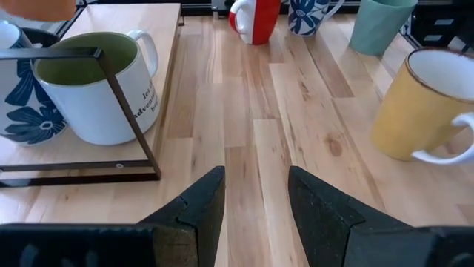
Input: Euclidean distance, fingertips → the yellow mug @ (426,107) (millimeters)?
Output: roughly 237 millimeters
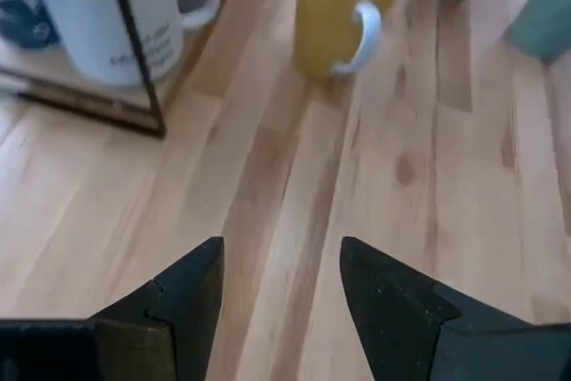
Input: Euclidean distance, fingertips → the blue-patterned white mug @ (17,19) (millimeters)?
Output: roughly 292 millimeters
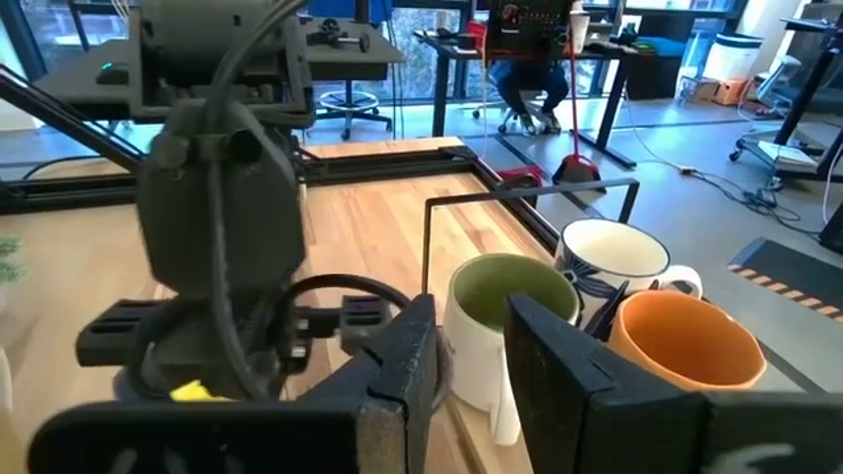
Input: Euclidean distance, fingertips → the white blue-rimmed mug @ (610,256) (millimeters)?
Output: roughly 264 millimeters
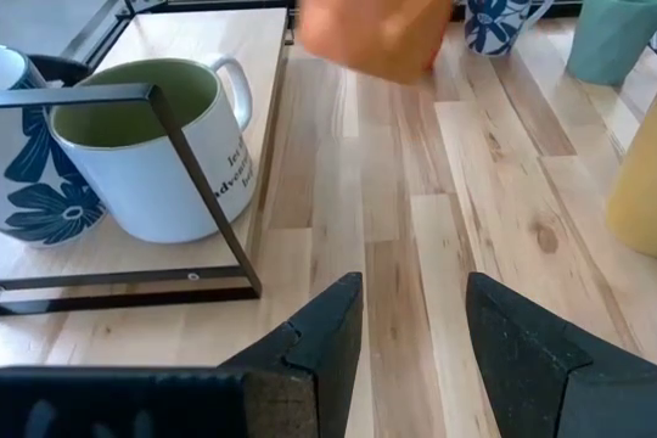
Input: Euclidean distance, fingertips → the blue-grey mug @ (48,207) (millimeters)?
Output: roughly 256 millimeters
